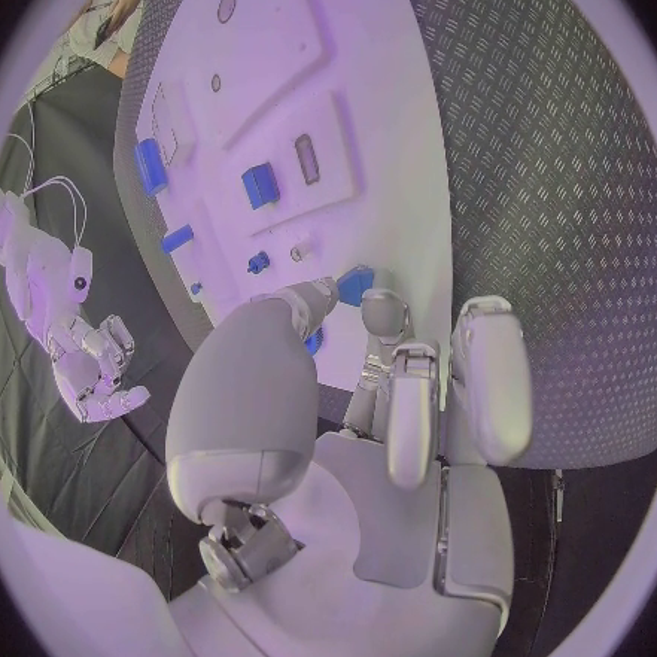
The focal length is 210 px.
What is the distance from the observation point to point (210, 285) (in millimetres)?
224

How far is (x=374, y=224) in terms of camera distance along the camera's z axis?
0.110 meters

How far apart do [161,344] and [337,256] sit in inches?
34.78

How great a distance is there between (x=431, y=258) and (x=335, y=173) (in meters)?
0.067

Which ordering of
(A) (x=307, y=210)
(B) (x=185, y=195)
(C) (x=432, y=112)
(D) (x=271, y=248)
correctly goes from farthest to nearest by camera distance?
(B) (x=185, y=195), (D) (x=271, y=248), (A) (x=307, y=210), (C) (x=432, y=112)

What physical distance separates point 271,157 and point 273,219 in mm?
36

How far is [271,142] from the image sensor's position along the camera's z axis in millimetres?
104

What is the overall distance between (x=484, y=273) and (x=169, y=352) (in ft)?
3.192

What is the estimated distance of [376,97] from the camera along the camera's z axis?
74 millimetres

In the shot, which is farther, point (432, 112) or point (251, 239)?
point (251, 239)

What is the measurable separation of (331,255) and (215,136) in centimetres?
13.3

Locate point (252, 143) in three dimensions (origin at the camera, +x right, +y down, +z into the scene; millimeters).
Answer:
(-56, -106, 116)

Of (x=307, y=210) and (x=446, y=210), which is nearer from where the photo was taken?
(x=446, y=210)

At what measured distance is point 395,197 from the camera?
0.321 ft

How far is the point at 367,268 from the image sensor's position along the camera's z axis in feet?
0.401

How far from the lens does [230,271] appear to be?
0.200 meters

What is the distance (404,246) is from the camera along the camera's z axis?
0.109m

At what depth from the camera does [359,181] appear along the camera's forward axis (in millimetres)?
101

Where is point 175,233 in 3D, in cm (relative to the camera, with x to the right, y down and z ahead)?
(-17.0, -8.2, 17.5)

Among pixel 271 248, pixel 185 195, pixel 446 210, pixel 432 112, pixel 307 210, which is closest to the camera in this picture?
pixel 432 112

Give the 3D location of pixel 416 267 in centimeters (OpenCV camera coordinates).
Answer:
(5.3, -2.9, 11.2)

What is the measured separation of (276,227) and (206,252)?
4.34 inches
